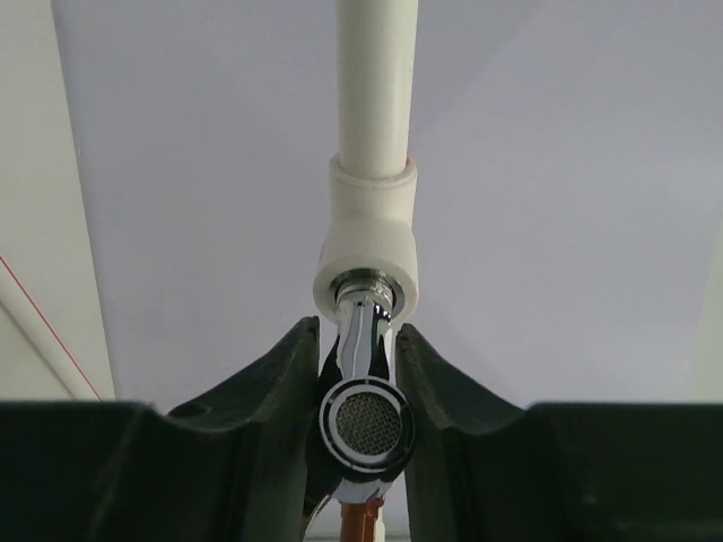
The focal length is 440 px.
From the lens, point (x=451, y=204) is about 63.3 centimetres away.
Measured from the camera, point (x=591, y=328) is 69.6 centimetres away.
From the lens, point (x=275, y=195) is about 62.0 centimetres away.
